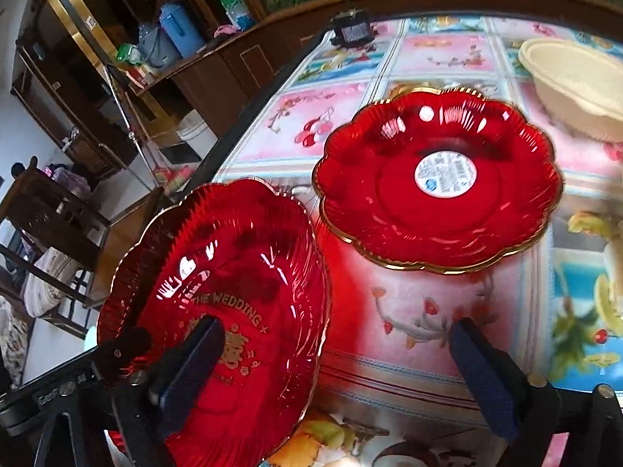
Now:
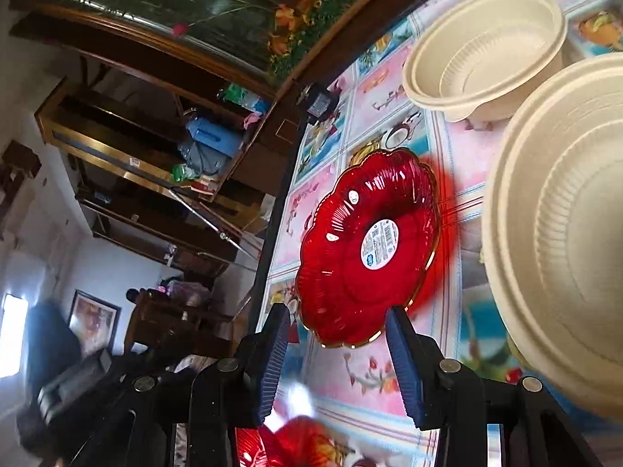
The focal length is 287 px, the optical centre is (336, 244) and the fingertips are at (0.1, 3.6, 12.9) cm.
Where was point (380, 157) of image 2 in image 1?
[470, 96]
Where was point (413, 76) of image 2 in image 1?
[525, 59]
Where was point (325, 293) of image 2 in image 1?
[359, 199]
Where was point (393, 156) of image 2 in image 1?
[488, 103]
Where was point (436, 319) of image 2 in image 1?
[525, 272]
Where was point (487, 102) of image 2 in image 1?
[604, 115]
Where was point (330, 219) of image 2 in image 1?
[380, 125]
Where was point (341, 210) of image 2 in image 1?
[397, 122]
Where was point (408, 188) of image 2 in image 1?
[505, 136]
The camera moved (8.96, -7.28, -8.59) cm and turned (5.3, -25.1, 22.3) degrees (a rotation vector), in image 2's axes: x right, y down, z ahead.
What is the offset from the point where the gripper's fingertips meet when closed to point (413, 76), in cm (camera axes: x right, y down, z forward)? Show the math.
In image 1: (525, 59)
Lens distortion: too large to triangulate
Depth ~ 19.3 cm
Right of the camera ~ 6.1 cm
Down from the camera ~ -13.3 cm
From the fingertips = (right, down, depth) - fingertips = (6.1, -13.3, 19.3) - (0.1, 3.6, 12.9) = (6.0, -16.9, 6.4) cm
Between the fingers? no
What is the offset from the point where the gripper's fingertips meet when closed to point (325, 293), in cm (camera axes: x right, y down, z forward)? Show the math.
In image 1: (359, 199)
Lens distortion: small
Corrected for the turn = (359, 199) rotated by (-5.3, 25.1, -22.3) degrees = (478, 189)
Disparity in x = 478 - 325 = 153 px
Pixels from centre = 478 - 336 = 142 px
Depth = (focal length * move right - pixels from centre * move ahead) / disparity = (287 * 8.96 - 142 * (-8.59)) / 153 = (2571.52 - (-1219.78)) / 153 = 3791.3 / 153 = 24.8 cm
Right of the camera = (x - centre x) * depth / focal length = (325 - 336) * 24.8 / 287 = -1.0 cm
Down from the camera = (y - centre y) * depth / focal length = (293 - 244) * 24.8 / 287 = 4.2 cm
From the fingertips = (right, down, depth) - fingertips = (-1.0, 4.2, 24.8) - (0.1, 3.6, 12.9) = (-1.1, 0.6, 11.9) cm
Between the fingers? no
